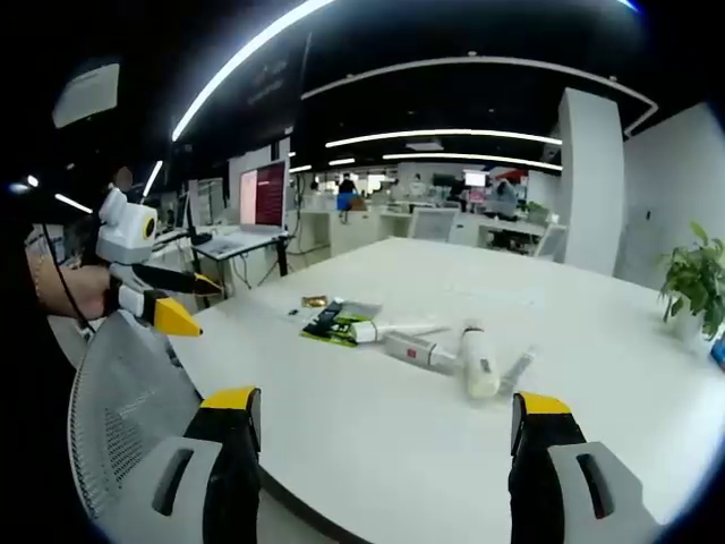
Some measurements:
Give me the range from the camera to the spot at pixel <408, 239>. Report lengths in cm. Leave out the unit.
128.8
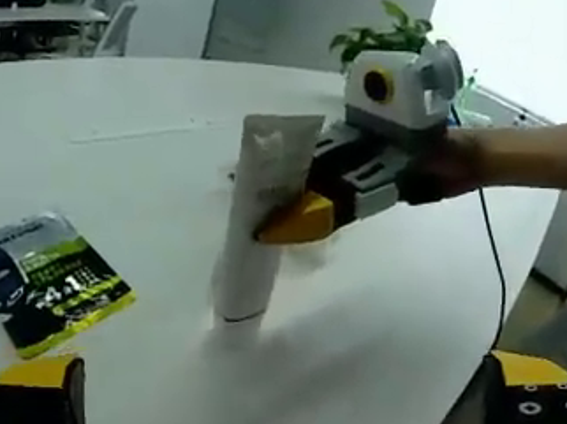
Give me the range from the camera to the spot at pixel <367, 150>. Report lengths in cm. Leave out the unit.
29.0
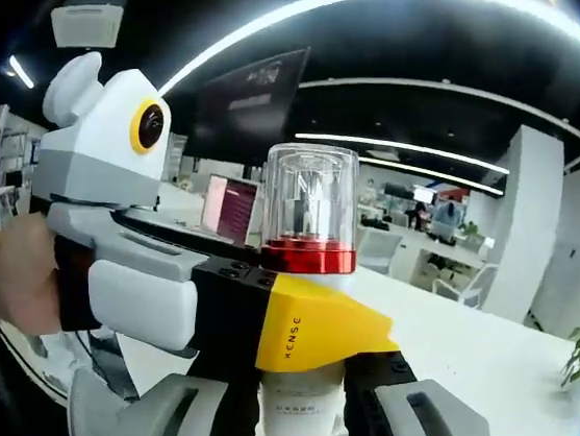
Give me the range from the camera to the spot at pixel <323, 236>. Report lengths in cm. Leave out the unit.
7.9
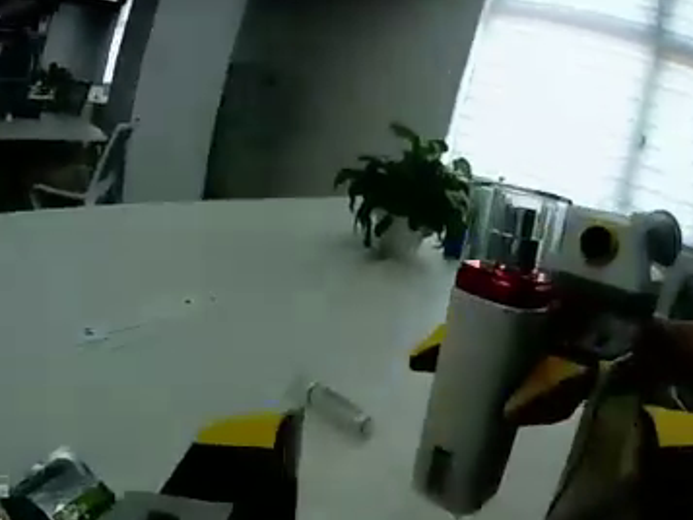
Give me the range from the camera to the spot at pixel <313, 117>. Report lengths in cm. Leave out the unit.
319.4
